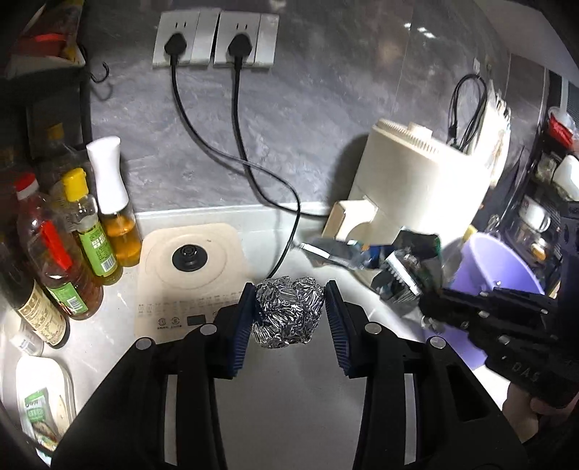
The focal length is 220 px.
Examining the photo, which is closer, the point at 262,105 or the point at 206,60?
the point at 206,60

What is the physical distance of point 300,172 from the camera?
406mm

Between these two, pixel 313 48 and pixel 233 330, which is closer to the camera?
pixel 233 330

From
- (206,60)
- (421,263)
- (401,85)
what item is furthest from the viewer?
(401,85)

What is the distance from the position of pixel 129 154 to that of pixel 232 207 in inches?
8.43

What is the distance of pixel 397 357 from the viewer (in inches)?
2.41

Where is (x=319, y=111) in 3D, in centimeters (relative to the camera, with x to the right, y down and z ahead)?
(5.2, -20.7, 33.8)

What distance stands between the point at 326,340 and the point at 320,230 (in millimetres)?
254

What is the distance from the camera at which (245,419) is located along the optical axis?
17.6 cm

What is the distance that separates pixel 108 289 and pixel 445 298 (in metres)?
0.42

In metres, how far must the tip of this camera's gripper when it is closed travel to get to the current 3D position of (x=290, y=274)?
0.24

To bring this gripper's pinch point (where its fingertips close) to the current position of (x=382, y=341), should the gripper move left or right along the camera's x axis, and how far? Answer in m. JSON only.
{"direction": "right", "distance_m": 0.035}

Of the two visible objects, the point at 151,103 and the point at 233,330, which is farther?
the point at 151,103

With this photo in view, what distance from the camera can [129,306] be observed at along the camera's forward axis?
0.827 ft

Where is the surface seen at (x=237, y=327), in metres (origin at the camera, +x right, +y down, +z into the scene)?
(-0.021, 0.039, 0.083)

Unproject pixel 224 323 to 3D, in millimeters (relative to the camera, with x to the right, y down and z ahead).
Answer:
(-27, 39, 86)

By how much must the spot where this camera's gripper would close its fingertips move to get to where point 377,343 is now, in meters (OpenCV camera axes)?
(0.033, 0.006, -0.061)

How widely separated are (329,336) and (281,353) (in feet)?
0.24

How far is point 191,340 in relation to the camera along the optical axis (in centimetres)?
6.9

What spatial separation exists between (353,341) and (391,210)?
254 millimetres

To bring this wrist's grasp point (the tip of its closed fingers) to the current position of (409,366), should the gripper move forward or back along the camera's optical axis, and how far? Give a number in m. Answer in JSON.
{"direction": "back", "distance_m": 0.068}

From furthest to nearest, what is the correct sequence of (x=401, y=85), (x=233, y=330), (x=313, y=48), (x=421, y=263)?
(x=401, y=85), (x=313, y=48), (x=421, y=263), (x=233, y=330)

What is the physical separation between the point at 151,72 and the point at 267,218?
33.6cm

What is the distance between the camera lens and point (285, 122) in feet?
1.10

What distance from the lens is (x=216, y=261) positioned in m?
0.32

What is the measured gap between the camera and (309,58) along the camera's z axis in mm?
271

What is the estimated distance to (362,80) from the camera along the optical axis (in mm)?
316
